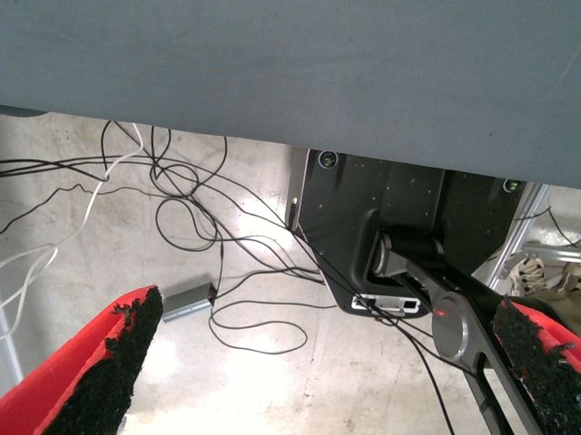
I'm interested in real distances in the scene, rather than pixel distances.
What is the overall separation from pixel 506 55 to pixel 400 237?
2.506 feet

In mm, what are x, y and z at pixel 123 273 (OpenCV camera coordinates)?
(-703, 208, 1430)

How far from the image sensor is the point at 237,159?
4.037 ft

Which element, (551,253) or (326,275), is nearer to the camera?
(326,275)

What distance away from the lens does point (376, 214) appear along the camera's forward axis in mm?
1015

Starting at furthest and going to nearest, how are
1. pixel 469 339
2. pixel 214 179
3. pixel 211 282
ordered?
pixel 211 282, pixel 214 179, pixel 469 339

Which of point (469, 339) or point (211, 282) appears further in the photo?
point (211, 282)

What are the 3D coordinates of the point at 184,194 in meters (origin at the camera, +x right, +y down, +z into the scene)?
(-0.402, -0.100, 1.277)

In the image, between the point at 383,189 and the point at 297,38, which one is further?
the point at 383,189

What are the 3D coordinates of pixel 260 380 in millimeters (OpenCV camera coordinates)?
(-182, 794, 1771)

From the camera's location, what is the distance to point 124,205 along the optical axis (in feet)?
4.23

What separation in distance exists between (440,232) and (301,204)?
0.42 m

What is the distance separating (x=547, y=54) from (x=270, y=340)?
5.172 ft

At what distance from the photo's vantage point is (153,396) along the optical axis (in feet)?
5.90

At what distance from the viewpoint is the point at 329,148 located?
269mm

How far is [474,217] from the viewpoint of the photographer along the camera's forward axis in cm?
102.8

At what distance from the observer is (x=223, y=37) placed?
0.23 meters

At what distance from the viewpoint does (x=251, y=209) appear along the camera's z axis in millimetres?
1324

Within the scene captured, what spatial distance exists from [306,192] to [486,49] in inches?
28.80

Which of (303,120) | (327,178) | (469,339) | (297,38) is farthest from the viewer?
(327,178)

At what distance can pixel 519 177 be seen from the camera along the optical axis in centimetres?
29.0

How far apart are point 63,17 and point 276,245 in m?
1.21

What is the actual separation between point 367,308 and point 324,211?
1.073 ft
